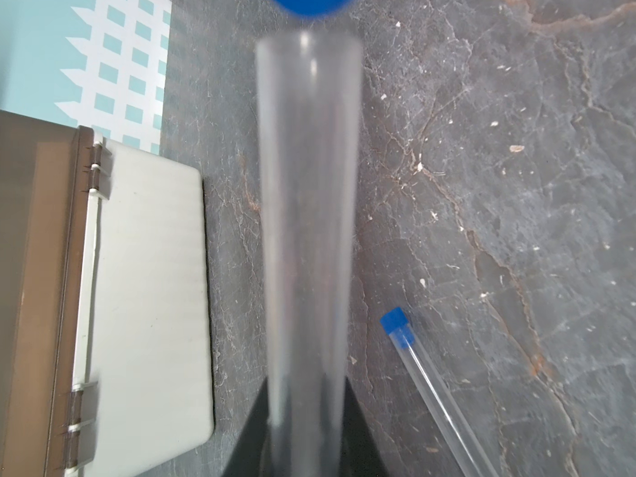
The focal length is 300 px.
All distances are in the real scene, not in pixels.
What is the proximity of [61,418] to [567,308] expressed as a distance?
340mm

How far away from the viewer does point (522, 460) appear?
0.520ft

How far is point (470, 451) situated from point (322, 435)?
159mm

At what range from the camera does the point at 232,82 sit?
1.308 ft

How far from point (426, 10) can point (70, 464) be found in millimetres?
402

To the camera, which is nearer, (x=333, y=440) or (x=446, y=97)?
(x=333, y=440)

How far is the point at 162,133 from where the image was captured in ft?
1.838

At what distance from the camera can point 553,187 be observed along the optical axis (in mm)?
159

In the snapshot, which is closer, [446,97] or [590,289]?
[590,289]

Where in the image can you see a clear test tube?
(310, 216)

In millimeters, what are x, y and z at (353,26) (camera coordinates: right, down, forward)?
(31, -176, 261)

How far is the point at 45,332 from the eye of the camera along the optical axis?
253 millimetres

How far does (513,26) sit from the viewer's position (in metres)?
0.177

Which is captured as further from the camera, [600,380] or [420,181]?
[420,181]

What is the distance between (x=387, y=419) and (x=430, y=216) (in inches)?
5.01

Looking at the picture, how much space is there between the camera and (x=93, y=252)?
27.6cm

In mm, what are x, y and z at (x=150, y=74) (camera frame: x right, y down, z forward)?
(-355, -325, 608)

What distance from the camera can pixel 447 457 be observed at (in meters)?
0.181
